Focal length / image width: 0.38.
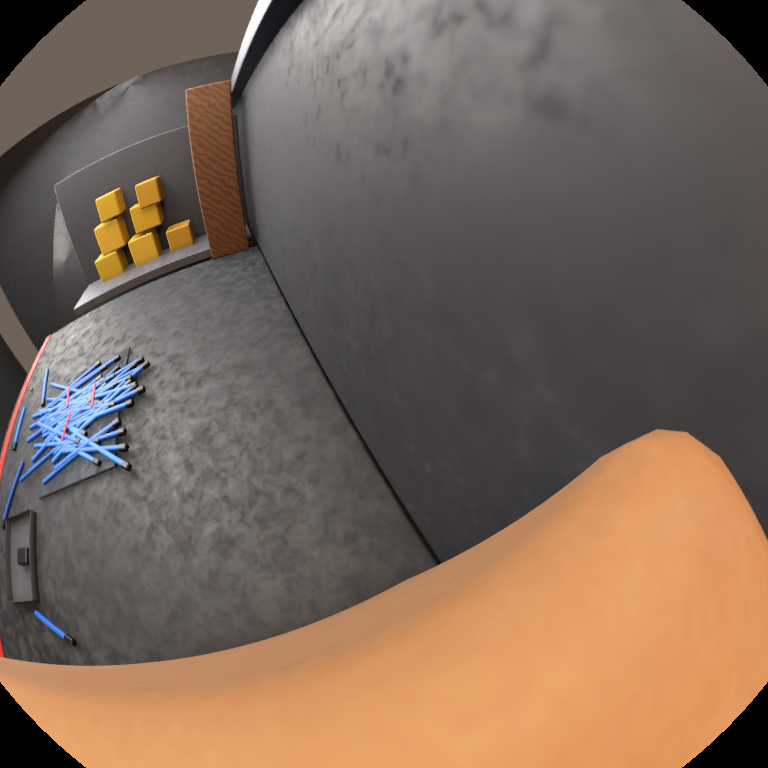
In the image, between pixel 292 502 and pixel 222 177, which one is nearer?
pixel 292 502

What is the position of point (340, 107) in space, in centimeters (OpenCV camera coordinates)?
(-5.8, -36.9, 26.4)

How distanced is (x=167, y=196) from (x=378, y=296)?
2.105 meters

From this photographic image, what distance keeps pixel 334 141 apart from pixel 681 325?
0.448 metres

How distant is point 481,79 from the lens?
0.370 feet

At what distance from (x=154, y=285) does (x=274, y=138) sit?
49.56 inches

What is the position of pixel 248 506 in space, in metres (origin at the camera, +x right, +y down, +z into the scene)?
(-0.315, 0.284, 0.590)

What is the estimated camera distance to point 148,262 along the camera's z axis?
1.433 meters

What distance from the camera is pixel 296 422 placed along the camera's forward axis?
755 millimetres

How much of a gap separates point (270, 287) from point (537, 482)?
129.4 cm

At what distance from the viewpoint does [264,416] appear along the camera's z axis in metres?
0.760

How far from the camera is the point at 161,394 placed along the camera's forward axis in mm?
780

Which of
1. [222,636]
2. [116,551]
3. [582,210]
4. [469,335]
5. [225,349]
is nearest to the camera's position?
[582,210]

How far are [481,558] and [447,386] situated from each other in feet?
0.795

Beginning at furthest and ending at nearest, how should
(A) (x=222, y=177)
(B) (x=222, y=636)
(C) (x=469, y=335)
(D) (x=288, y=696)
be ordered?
(A) (x=222, y=177) → (B) (x=222, y=636) → (C) (x=469, y=335) → (D) (x=288, y=696)

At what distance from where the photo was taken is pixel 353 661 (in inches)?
1.34

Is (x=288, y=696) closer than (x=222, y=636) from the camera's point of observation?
Yes

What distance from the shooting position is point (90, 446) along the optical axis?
0.583 meters

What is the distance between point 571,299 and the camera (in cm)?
14.6

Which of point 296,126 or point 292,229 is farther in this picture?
point 292,229

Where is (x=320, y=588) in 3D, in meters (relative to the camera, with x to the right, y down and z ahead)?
(-0.129, 0.416, 0.486)

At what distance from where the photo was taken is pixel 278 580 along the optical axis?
1.597ft

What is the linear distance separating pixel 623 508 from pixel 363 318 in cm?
43.7
